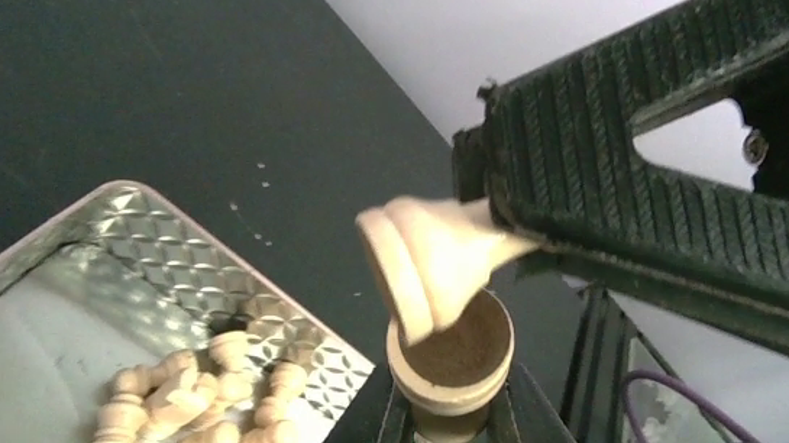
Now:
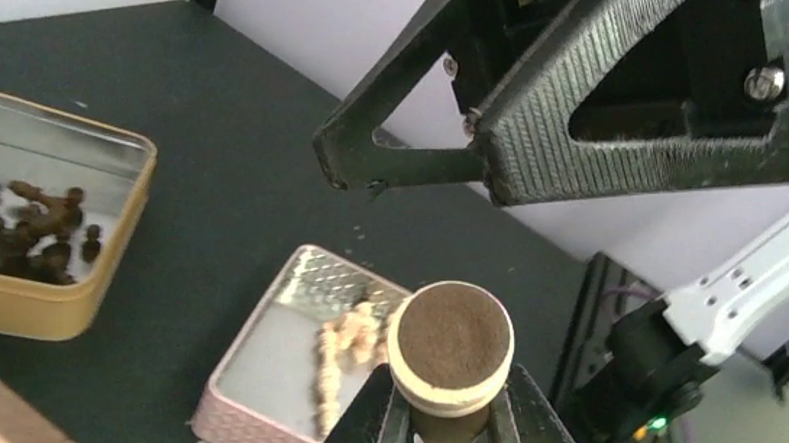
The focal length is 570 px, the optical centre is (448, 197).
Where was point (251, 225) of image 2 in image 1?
[33, 102]
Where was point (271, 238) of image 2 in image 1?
[72, 142]
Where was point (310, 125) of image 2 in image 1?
out of view
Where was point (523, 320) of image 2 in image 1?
hidden
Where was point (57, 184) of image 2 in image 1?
out of view
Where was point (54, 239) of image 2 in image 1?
out of view
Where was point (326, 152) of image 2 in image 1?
moved
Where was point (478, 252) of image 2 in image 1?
hidden
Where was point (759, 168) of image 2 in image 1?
moved
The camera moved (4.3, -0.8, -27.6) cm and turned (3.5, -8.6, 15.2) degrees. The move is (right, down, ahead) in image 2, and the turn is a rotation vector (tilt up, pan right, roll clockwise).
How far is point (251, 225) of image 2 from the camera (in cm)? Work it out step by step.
Match in image 1: (33, 102)
Lens distortion: small
Without the rotation = (33, 102) rotated by (-3.5, 8.6, -15.2) degrees = (147, 235)
Shift in x = 147 - 251 = -104 px
Pixels from centre = 147 - 448 = -301 px
Depth = (focal length × move right - pixels from centre × move ahead) / shift = (570 × 4.3 - (-301) × (-27.6)) / (-104) = (2451 - 8307.6) / (-104) = -5856.6 / (-104) = 56.3 cm
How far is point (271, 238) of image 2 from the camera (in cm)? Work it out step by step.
Match in image 1: (72, 142)
Lens distortion: small
Without the rotation = (72, 142) rotated by (-3.5, 8.6, -15.2) degrees = (187, 261)
Shift in x = 187 - 271 = -84 px
Pixels from centre = 187 - 448 = -261 px
Depth = (focal length × move right - pixels from centre × move ahead) / shift = (570 × 4.3 - (-261) × (-27.6)) / (-84) = (2451 - 7203.6) / (-84) = -4752.6 / (-84) = 56.6 cm
